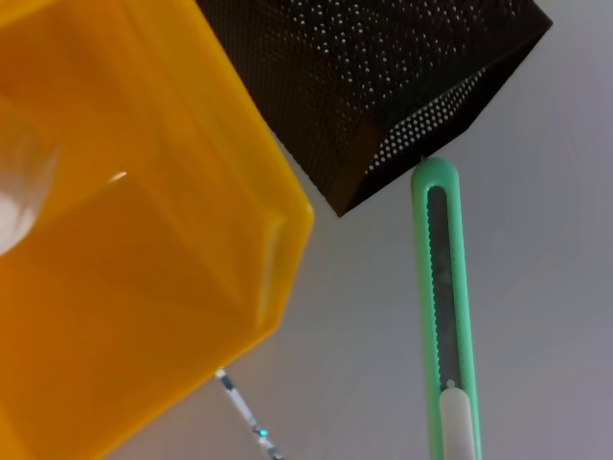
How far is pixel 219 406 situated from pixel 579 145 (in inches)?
10.80

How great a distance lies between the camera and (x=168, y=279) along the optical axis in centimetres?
30.1

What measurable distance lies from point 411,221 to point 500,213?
0.056 meters

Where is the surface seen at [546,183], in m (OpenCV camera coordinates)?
(0.145, -0.030, 0.364)

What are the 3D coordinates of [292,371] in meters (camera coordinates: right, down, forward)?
(-0.011, 0.074, 0.306)

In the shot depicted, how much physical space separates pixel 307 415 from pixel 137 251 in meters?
0.123

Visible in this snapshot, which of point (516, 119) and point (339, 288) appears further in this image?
point (516, 119)

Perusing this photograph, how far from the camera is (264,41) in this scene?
20.1 centimetres

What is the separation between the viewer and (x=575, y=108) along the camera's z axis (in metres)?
0.385

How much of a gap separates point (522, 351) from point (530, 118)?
15.1cm

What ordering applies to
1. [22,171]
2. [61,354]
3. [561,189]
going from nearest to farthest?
[22,171] < [61,354] < [561,189]

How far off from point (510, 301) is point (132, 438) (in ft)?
0.709

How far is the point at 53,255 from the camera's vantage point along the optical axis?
302 mm

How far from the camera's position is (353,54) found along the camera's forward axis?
0.176 meters

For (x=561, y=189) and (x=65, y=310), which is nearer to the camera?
(x=65, y=310)

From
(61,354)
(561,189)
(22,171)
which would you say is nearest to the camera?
(22,171)

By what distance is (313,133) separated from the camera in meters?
0.207

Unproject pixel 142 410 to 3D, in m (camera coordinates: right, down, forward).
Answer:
(-0.082, 0.086, 0.282)

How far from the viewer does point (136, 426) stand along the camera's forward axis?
0.279 metres

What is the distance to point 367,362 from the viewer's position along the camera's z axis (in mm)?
313

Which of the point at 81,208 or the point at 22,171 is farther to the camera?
the point at 81,208

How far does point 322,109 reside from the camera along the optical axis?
0.193 meters
